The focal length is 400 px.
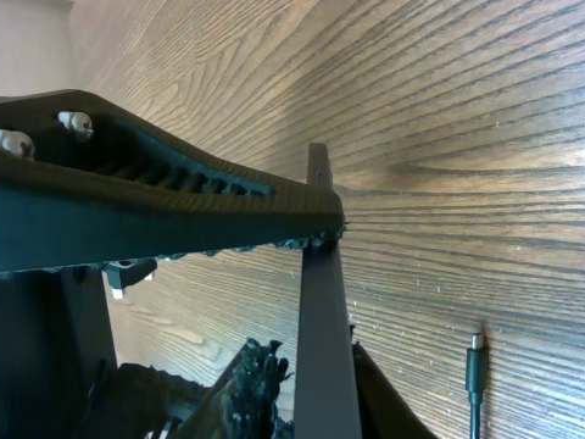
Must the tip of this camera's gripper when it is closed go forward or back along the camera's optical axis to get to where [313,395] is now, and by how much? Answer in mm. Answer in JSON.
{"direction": "back", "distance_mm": 31}

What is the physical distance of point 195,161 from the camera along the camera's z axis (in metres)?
0.092

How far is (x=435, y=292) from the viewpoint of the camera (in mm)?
208

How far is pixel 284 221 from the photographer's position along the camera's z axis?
75mm

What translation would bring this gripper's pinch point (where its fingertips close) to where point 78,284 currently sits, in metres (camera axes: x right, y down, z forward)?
(-0.069, -0.015, 0.027)

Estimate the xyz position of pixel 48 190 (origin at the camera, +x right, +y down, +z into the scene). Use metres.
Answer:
(-0.036, -0.004, 0.060)

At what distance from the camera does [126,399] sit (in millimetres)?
138

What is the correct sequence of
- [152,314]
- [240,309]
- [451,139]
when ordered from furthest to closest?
[152,314] > [240,309] > [451,139]

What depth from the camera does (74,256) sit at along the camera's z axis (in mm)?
65

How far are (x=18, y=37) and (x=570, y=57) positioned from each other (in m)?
0.862

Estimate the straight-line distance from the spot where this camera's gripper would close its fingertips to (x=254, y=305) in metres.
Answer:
0.270

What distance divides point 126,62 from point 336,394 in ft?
1.945

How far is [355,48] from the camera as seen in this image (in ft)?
0.762

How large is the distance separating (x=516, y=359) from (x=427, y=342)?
4.8 cm

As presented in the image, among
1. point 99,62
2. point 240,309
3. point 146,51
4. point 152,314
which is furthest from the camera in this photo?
point 99,62

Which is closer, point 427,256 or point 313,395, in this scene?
point 313,395

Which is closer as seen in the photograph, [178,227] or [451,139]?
[178,227]

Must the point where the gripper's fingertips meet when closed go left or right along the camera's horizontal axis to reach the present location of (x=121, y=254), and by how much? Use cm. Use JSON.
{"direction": "left", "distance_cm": 3.3}

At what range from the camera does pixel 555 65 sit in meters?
0.153

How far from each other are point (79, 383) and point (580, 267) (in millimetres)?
188

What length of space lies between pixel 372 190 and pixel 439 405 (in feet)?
0.415

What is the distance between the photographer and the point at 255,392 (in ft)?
0.226

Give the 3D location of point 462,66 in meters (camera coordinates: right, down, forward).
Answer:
(0.081, -0.073, 0.183)

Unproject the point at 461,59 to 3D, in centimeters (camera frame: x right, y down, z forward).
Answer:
(8.0, -7.6, 18.3)

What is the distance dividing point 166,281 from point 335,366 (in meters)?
0.495

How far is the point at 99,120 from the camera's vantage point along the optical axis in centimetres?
9.4

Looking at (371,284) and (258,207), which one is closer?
(258,207)
